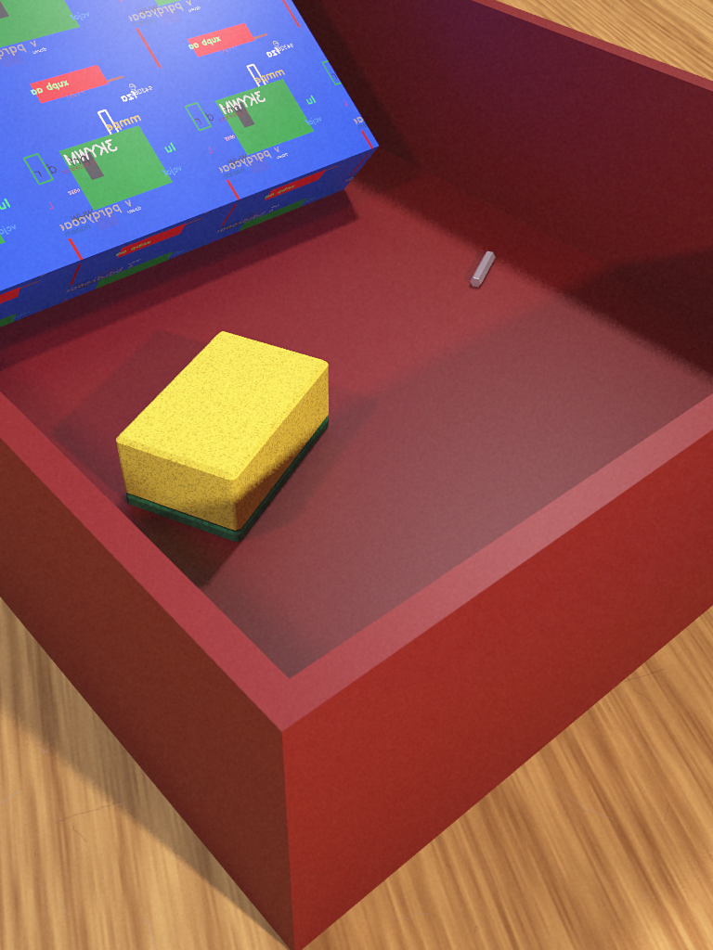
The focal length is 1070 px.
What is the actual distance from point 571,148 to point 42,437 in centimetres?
39.7

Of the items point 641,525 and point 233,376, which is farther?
point 233,376

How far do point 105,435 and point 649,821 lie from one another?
295mm

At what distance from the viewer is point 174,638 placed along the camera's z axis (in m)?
0.283

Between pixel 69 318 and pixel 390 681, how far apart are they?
0.373 m

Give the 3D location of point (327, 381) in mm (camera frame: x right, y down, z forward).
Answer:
(-14, -43, 496)

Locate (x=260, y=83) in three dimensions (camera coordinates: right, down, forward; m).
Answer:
(-0.056, -0.228, 0.624)

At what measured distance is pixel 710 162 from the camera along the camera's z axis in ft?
1.790

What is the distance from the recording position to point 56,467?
31.8 cm

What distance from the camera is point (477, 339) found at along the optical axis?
57.1cm

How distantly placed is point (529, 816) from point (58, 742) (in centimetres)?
16.9

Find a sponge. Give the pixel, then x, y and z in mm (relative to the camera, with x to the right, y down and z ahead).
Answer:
(225, 435), at (-55, -17, 451)

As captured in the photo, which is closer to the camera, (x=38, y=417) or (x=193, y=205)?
(x=38, y=417)

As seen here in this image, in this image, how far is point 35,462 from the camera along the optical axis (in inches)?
12.58

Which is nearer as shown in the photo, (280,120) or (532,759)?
(532,759)

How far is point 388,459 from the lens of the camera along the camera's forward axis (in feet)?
1.637

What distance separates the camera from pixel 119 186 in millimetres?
567

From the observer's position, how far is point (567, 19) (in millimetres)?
933
